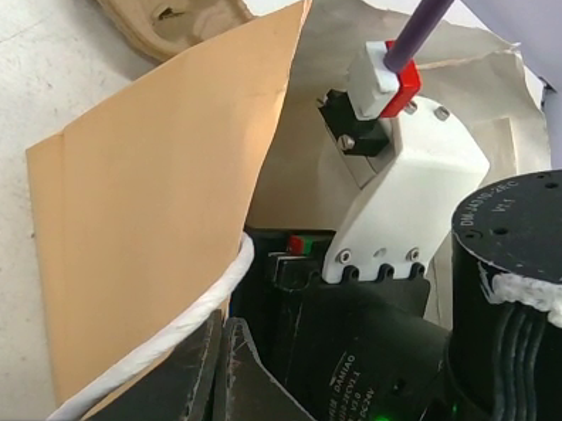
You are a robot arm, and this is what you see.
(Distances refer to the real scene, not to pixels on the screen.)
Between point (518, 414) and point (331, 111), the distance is 5 inches.
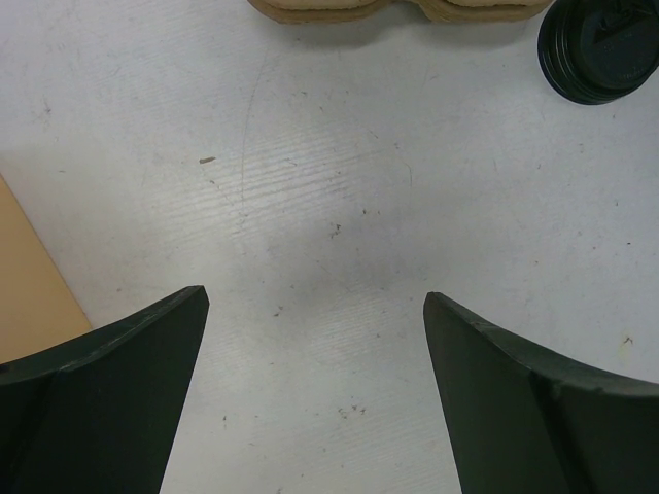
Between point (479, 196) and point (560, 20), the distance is 5 inches.
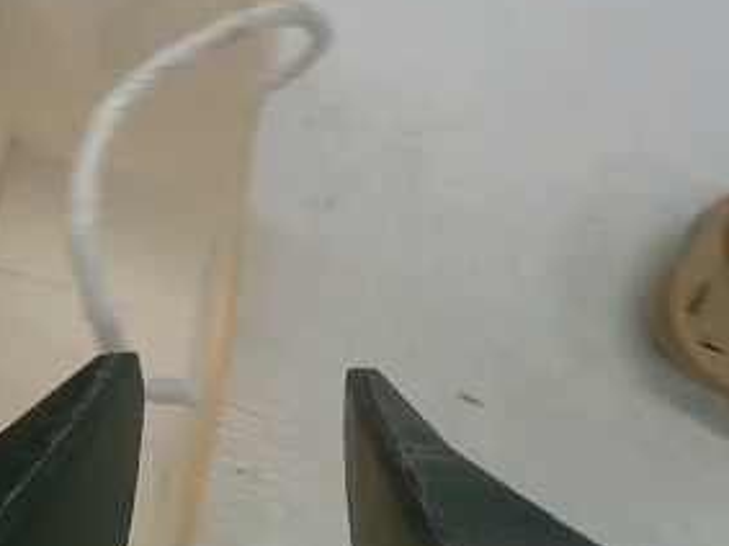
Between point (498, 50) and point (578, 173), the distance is 3 inches.
